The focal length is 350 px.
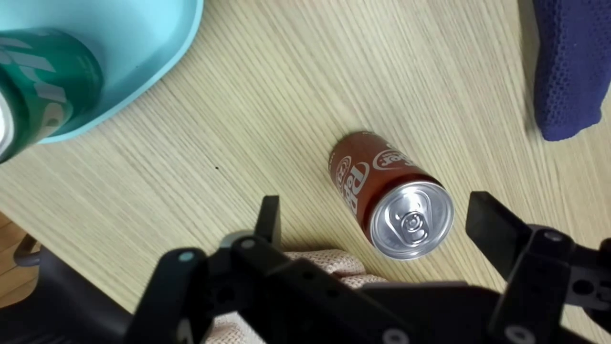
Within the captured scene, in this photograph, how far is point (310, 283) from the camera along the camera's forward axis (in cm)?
9.0

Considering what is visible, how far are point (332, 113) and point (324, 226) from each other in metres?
0.106

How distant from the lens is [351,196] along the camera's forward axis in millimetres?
237

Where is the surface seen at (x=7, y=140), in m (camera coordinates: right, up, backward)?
(-0.132, 0.014, -0.154)

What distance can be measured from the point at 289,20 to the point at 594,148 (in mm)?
316

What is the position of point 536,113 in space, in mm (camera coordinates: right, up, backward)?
(203, 52, -312)

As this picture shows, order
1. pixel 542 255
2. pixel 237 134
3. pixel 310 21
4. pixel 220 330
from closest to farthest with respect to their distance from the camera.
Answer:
pixel 542 255
pixel 310 21
pixel 237 134
pixel 220 330

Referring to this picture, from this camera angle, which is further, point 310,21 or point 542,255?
point 310,21

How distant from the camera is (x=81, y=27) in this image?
232 mm

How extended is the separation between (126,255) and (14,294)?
1.140 meters

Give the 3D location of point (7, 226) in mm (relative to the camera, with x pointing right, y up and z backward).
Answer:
(-867, -158, -1011)

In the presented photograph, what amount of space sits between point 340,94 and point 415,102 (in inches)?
2.56

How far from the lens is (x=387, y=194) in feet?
0.667

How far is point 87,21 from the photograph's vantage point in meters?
0.231

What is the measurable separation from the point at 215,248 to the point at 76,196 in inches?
4.58

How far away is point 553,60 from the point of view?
28.0 centimetres

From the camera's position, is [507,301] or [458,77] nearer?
[507,301]

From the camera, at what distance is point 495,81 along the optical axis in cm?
29.7

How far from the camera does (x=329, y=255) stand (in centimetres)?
30.4

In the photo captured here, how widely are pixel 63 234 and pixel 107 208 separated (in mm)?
43

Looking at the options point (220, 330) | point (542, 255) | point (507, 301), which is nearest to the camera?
point (507, 301)

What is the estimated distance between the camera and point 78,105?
8.15 inches

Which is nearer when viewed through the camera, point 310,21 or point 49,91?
point 49,91
